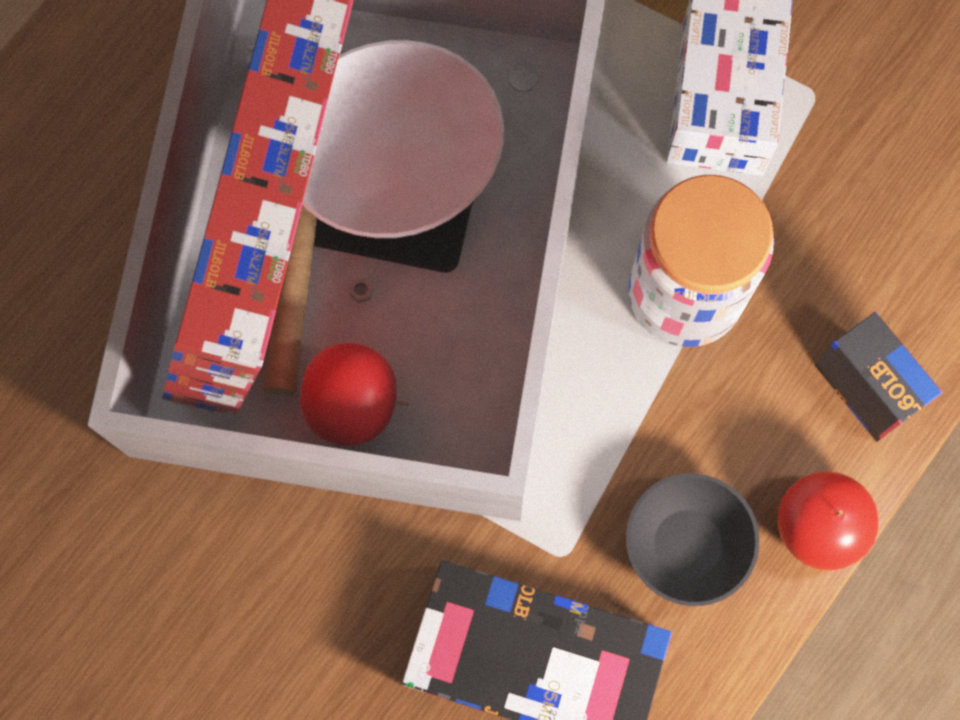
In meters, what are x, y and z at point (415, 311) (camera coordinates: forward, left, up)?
(1.175, 0.050, 0.037)

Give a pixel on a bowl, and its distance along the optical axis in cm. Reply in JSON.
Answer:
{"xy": [403, 140], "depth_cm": 118.8}

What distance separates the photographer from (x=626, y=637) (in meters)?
1.078

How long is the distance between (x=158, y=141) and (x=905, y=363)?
21.88 inches

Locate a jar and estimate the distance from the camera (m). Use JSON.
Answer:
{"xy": [700, 259], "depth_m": 1.029}

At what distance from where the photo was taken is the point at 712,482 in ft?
3.651

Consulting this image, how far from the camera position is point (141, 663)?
111.7 cm

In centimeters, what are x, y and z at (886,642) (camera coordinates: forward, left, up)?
(198.8, -53.0, -36.8)

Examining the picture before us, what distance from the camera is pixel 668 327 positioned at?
1.125 meters

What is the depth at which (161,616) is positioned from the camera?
1125 mm

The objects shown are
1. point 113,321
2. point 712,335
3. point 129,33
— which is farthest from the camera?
point 129,33

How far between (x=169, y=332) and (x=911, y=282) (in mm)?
573

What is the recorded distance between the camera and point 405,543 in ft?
3.725

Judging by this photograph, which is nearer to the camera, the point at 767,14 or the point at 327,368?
the point at 327,368

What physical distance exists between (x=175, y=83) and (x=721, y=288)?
416mm

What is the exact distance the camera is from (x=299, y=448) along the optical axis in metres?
1.031

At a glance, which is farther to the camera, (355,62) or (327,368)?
(355,62)

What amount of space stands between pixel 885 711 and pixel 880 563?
190mm

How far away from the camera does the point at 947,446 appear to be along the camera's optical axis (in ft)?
6.723
